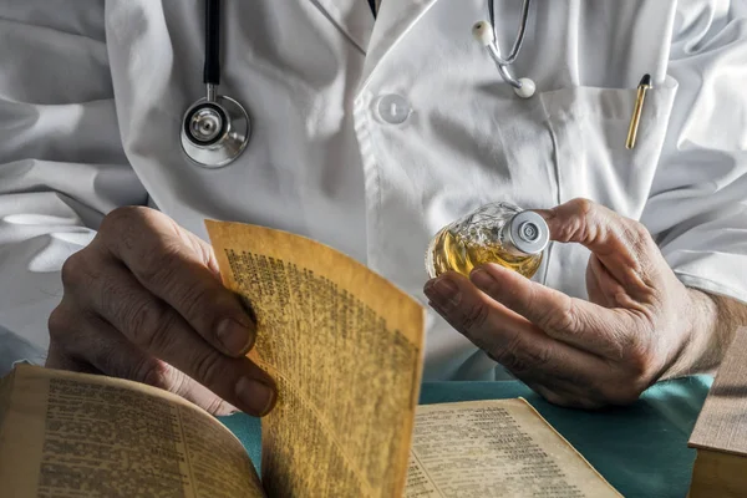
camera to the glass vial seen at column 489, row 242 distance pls 63.6 cm
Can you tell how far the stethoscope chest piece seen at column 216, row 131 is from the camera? 77.5 cm
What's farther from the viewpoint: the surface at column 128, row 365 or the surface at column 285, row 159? The surface at column 285, row 159
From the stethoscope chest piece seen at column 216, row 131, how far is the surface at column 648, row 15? 27.1 cm
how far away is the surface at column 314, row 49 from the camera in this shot 79.2 cm
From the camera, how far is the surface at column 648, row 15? 81.1 cm
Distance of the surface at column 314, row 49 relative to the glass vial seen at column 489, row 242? 21.4 cm
